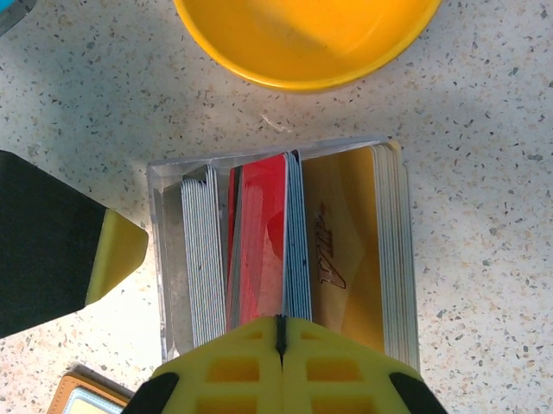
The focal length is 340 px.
Query: Which has more distance from the camera: the surface at 18,380 or the surface at 390,27? Reply in plain English.
Result: Out of the surface at 390,27 and the surface at 18,380, the one further from the camera is the surface at 18,380.
Query: Of the two, the surface at 292,347 and the surface at 444,260, which one is farther back? Reply in plain English.
Result: Measured from the camera, the farther of the surface at 292,347 and the surface at 444,260 is the surface at 444,260.
Query: I wonder if the surface at 340,238 is further away from the camera than the surface at 309,134.
Result: No
Query: How much is the distance from the surface at 444,260 to the surface at 109,102, in centimeters? Reply in plain English.
Result: The distance from the surface at 444,260 to the surface at 109,102 is 21.0 cm.
Query: From this vantage point, how far off is the surface at 109,102, in centimeters? Reply in plain English.
Result: The estimated depth of the surface at 109,102 from the camera is 19.7 cm.
Query: Roughly how far is the surface at 18,380 from the surface at 309,134 in the actual scene, in centimeters? Reply in plain English.
Result: The distance of the surface at 18,380 from the surface at 309,134 is about 23.2 cm.
Query: How far is the surface at 340,238 from the surface at 292,347, in centimeters? Reply in plain English.
Result: The surface at 292,347 lies at a distance from the surface at 340,238 of about 6.1 cm.
